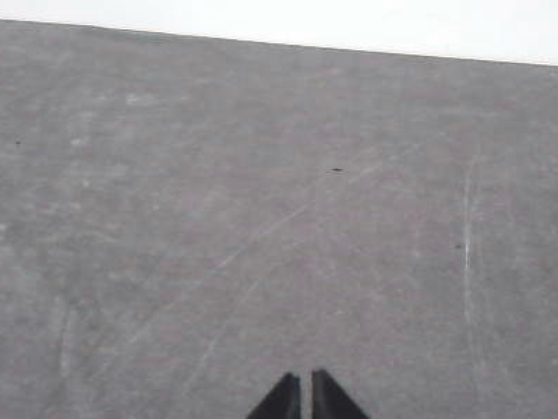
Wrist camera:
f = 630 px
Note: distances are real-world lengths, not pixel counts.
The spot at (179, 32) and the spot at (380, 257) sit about 44 cm from each other.
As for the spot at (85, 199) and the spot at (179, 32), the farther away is the spot at (179, 32).
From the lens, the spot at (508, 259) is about 37 cm away.
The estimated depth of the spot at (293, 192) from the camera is 42 cm.
